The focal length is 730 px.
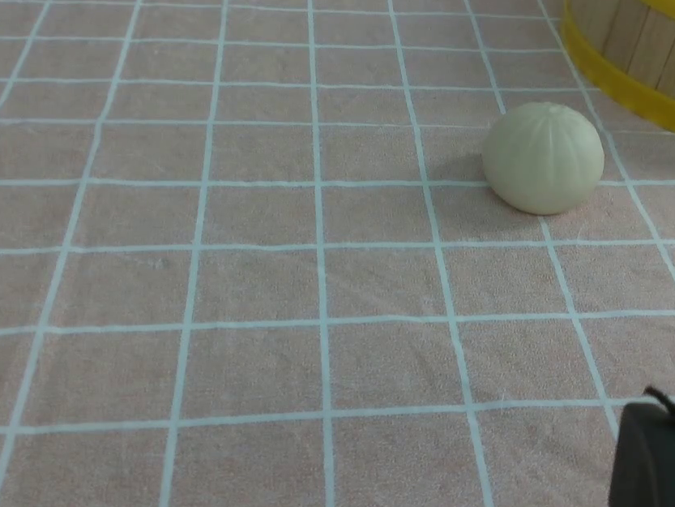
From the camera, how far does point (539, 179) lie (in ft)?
0.97

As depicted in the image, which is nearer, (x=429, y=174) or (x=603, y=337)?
(x=603, y=337)

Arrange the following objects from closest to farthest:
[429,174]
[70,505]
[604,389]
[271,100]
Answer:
[70,505]
[604,389]
[429,174]
[271,100]

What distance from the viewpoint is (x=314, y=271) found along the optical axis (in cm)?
28.4

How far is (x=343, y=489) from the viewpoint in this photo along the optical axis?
21.9cm

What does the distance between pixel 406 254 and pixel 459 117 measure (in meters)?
0.10

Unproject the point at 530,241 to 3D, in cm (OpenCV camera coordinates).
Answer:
(8.0, -0.5, 29.9)

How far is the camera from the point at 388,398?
243 millimetres

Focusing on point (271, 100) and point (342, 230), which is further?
point (271, 100)

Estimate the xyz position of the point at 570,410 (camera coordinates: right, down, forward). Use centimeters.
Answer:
(7.9, 5.3, 24.1)

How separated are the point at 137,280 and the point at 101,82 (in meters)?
0.14

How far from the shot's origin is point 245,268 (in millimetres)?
284

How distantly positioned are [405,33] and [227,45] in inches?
3.94

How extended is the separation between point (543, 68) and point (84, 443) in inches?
11.84

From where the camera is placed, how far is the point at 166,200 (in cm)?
31.0

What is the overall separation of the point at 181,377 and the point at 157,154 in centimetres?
12.2

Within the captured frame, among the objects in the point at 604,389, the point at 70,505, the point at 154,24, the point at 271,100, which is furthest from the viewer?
the point at 154,24

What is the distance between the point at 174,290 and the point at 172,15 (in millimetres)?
209

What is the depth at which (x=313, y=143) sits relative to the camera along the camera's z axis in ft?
1.12

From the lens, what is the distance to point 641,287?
0.28m

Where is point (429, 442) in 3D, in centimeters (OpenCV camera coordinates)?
(2.9, 6.0, 23.1)

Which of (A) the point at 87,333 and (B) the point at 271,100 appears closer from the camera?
(A) the point at 87,333

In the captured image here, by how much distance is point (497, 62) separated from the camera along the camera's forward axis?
0.40 meters
